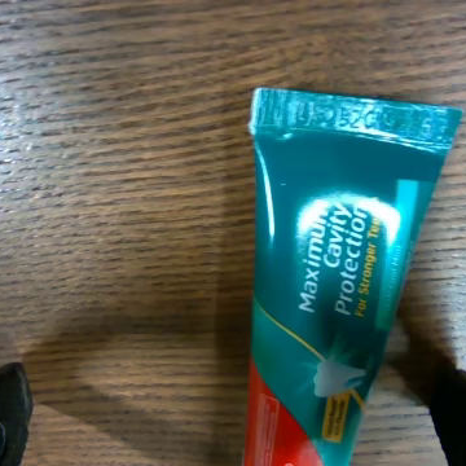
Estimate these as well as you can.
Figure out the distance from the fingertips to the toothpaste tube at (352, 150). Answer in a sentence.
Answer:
From the fingertips, the distance to the toothpaste tube at (352, 150) comes to 0.058 meters.
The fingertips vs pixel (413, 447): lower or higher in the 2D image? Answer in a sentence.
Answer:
The fingertips are higher in the 2D image.
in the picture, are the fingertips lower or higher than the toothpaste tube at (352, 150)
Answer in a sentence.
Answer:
The fingertips are lower in the picture.
